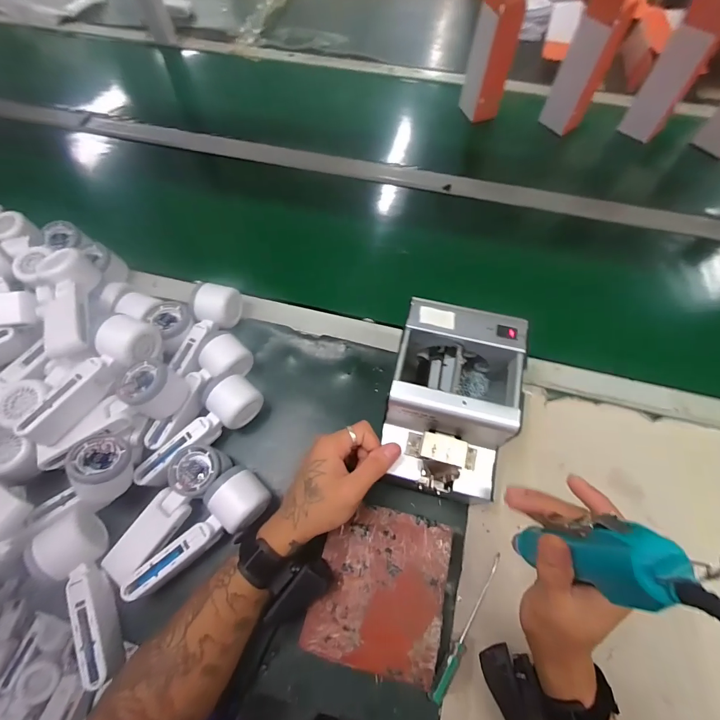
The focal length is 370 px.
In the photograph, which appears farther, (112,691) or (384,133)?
(384,133)

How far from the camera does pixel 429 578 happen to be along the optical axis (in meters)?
0.379

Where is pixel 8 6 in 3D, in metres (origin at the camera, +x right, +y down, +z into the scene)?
(-0.847, -0.851, 0.894)

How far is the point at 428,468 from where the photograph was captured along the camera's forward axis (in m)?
0.381

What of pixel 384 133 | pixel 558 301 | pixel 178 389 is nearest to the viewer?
pixel 178 389

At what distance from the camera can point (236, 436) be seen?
48.6 centimetres

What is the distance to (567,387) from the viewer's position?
1.678 ft

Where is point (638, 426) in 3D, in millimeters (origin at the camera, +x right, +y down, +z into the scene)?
(356, 85, 475)

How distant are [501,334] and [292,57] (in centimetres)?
88.7

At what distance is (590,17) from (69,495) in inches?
40.15

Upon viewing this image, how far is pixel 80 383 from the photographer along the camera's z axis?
15.86 inches

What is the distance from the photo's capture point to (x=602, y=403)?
487 mm

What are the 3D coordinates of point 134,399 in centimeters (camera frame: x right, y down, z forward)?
(-24.9, 4.4, 41.0)

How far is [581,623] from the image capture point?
0.266 meters

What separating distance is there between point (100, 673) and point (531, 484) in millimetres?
497

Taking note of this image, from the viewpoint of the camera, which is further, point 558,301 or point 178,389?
point 558,301

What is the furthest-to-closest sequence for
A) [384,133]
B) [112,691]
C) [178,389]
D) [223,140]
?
[384,133] → [223,140] → [178,389] → [112,691]

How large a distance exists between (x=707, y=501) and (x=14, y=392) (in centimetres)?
81.7

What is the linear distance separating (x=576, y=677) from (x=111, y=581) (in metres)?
0.452

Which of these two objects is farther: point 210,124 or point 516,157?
point 210,124

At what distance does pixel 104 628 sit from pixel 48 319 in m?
0.341

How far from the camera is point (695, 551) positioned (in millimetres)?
431

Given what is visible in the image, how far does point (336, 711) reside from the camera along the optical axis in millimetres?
369
